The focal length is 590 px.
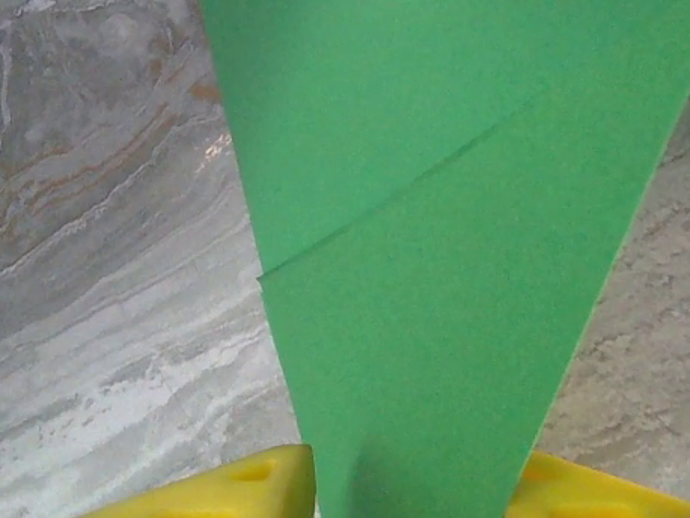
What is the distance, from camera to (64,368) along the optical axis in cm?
14.1

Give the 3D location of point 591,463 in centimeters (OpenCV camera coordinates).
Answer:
(4.7, 3.9, 10.9)

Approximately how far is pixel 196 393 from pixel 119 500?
0.102 feet

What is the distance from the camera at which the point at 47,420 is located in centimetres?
14.1

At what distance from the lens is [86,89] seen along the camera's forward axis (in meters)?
0.142

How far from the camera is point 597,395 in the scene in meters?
0.109

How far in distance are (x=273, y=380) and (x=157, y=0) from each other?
3.56 inches

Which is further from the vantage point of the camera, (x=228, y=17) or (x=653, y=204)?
(x=228, y=17)

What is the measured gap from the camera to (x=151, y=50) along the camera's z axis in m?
0.138

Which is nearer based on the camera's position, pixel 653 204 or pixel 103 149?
pixel 653 204

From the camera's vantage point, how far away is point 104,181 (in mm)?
140

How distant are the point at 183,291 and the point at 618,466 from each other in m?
0.096

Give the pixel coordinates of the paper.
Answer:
(451, 193)

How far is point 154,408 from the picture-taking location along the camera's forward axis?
13.4cm

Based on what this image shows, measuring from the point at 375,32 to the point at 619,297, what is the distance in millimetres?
71

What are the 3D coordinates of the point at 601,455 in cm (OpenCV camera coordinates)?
(4.8, 3.7, 10.8)

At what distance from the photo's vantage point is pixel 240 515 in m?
0.070
